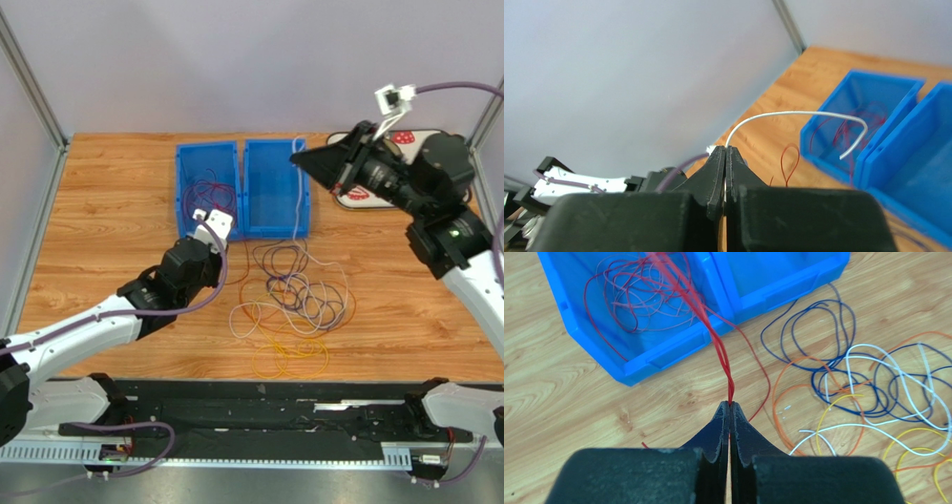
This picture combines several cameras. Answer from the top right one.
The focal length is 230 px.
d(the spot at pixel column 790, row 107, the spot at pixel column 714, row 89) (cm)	28.3
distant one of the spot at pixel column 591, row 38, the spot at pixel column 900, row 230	spot at pixel column 591, row 38
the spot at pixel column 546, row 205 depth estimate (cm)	42.6
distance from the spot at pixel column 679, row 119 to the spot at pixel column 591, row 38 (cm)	37.0
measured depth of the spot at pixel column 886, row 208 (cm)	41.3
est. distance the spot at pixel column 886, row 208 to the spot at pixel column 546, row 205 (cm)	63.9
